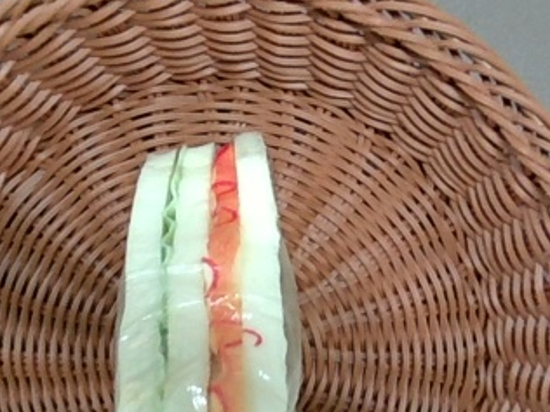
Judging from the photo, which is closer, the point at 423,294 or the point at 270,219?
the point at 270,219

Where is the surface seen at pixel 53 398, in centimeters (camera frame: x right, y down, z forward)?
(-9.2, 8.0, 27.4)

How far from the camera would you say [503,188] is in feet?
0.801

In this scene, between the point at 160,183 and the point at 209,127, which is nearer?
the point at 160,183

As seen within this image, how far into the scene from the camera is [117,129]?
273mm

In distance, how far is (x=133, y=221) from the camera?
7.85 inches

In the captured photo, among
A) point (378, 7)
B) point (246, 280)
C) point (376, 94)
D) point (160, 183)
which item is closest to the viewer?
point (246, 280)

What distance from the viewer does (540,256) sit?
0.794 ft

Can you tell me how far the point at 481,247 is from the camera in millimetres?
268

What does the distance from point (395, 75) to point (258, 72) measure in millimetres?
57

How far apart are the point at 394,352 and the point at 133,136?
13.6 centimetres

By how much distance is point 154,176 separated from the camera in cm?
21.0

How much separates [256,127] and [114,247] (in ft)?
0.246

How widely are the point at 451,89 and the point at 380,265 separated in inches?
2.95

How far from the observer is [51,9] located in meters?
0.228

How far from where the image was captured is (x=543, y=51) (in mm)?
287

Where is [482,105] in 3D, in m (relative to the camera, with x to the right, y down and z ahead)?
(0.069, -0.033, 0.227)
